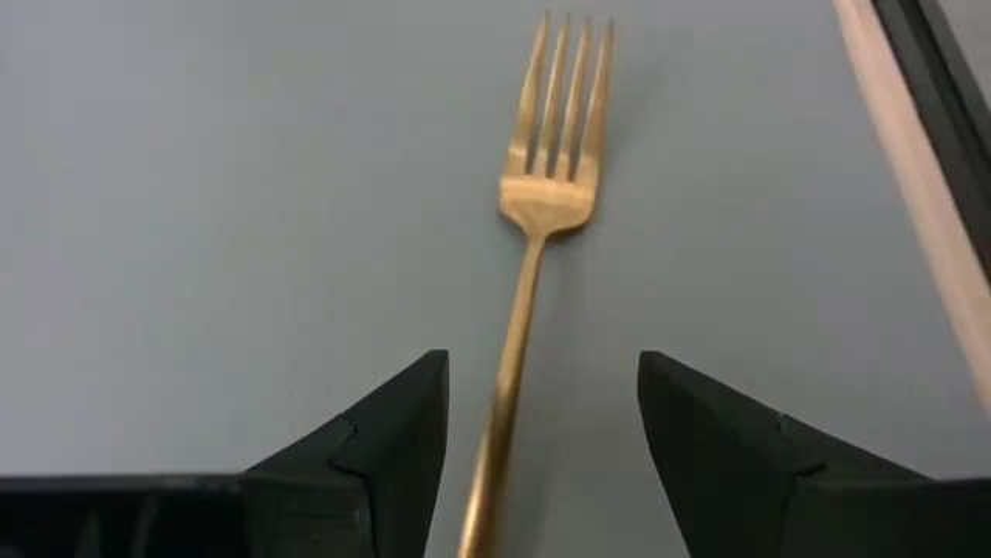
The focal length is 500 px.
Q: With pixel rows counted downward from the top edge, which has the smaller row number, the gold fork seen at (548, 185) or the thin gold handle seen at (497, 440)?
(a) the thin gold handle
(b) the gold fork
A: b
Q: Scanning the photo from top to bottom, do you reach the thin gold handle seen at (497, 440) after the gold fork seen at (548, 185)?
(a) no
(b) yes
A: b
